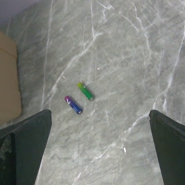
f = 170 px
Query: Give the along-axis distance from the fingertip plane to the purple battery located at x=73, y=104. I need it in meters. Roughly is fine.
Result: about 0.10 m
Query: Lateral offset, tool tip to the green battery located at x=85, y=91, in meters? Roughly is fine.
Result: left by 0.03 m
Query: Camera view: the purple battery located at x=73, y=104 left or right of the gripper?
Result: left
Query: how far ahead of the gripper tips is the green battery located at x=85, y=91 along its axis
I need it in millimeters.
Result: about 115 mm
